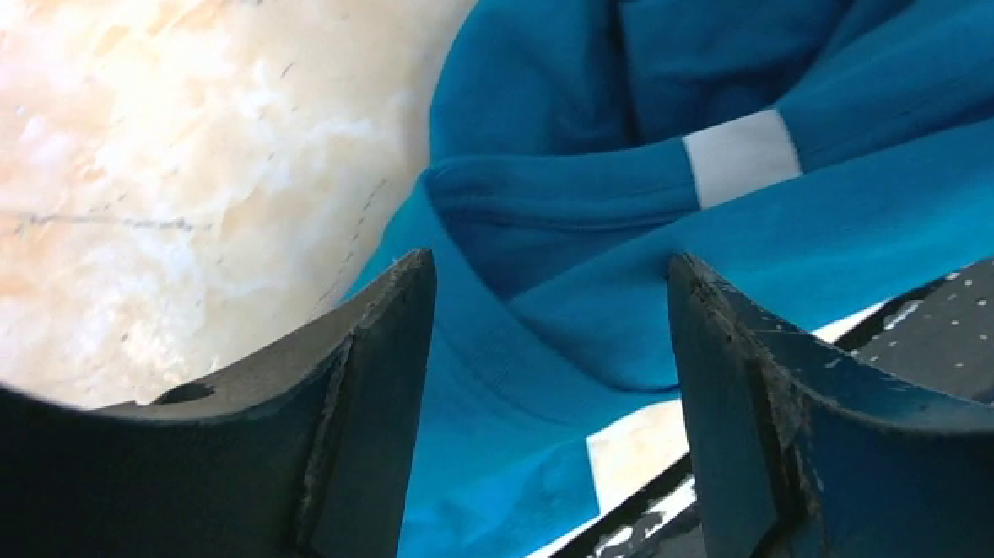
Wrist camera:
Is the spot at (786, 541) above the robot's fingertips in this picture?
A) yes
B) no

B

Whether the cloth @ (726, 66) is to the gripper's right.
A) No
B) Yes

B

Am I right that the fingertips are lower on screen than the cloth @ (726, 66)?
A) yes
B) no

A

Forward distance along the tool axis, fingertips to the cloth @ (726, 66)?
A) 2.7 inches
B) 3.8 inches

B

